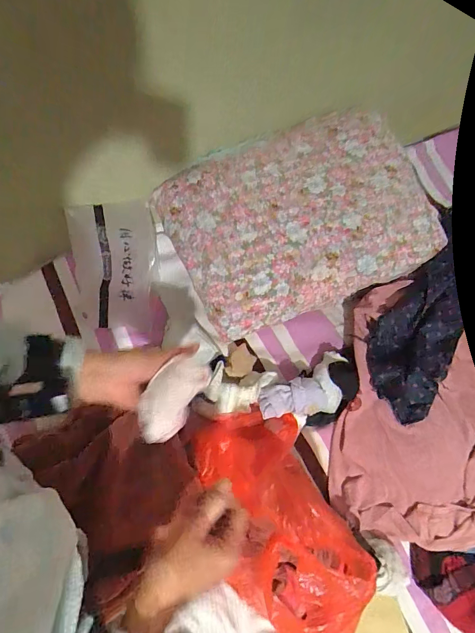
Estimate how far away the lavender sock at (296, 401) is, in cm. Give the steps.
Endpoints: (259, 408), (323, 391)
Actual size ~ 10.7 cm
Size in the image = sqrt((323 - 259)**2 + (408 - 391)**2) = 66 px
Focal length ~ 370 px
Depth = focal length * actual size / size in the image = 370 * 10.7 / 66 = 60.0 cm
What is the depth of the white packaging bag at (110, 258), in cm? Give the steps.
Endpoints: (111, 203), (112, 329)
Actual size ~ 22.6 cm
Size in the image = sqrt((112 - 111)**2 + (329 - 203)**2) = 126 px
Depth = focal length * actual size / size in the image = 370 * 22.6 / 126 = 66.4 cm
